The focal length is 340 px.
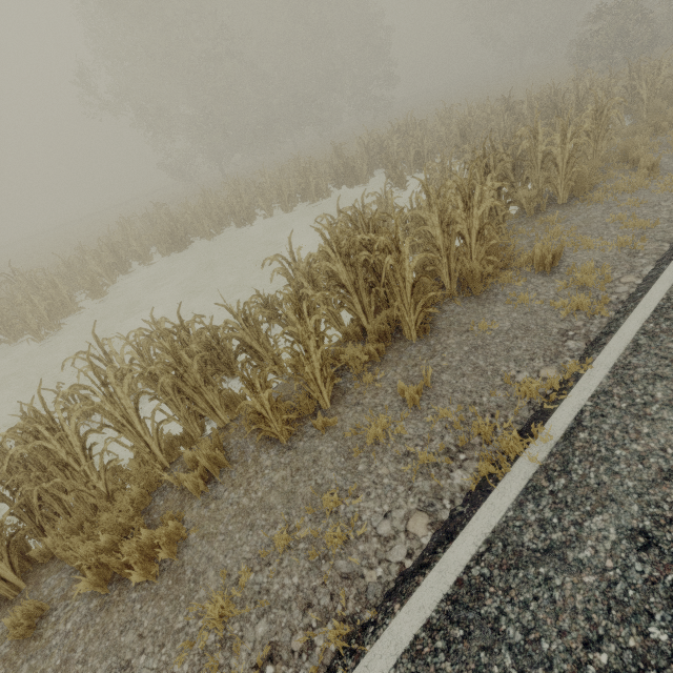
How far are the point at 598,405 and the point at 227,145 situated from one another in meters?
34.3

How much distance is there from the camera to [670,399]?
10.2 ft

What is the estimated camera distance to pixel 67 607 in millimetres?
3295

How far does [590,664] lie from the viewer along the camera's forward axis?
1.95m

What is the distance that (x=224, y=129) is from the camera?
25641 millimetres

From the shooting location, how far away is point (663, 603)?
81.1 inches

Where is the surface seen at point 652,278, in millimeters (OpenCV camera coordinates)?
(4339, -801, 4621)

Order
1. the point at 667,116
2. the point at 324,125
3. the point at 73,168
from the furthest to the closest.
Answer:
the point at 73,168 > the point at 324,125 > the point at 667,116

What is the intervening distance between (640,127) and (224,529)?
1413 centimetres

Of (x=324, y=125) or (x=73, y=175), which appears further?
(x=73, y=175)

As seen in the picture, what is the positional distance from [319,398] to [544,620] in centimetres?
277

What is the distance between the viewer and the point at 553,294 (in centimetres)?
509

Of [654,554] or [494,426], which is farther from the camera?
[494,426]

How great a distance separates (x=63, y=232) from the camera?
32125 mm

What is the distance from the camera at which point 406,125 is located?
54.2ft

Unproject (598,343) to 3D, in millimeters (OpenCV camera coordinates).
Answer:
(3105, 81, 3982)

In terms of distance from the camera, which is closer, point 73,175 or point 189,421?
point 189,421

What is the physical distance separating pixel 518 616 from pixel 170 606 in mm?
2881

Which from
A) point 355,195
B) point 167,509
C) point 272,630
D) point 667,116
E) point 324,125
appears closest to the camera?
point 272,630

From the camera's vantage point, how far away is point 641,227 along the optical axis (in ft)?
19.4

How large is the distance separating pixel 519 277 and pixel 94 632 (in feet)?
22.4
